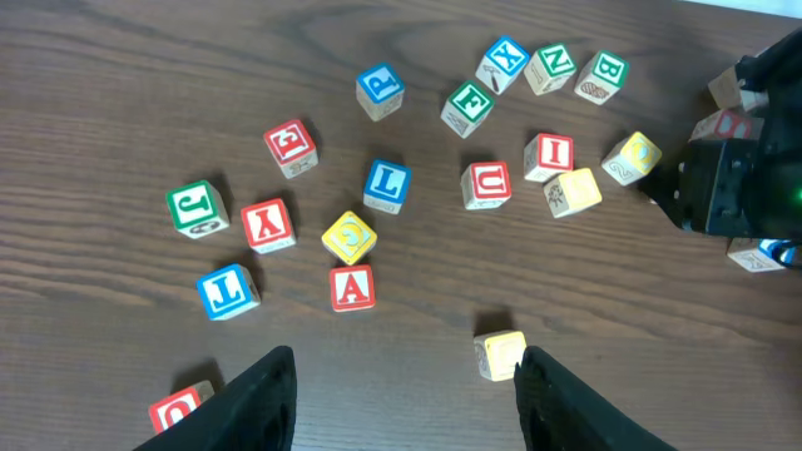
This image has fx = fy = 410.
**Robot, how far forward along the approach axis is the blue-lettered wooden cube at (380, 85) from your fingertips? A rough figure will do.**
0.27 metres

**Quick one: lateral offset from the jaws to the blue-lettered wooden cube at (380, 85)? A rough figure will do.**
left by 0.02 metres

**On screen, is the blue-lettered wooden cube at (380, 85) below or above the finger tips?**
above

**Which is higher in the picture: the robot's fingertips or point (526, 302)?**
point (526, 302)

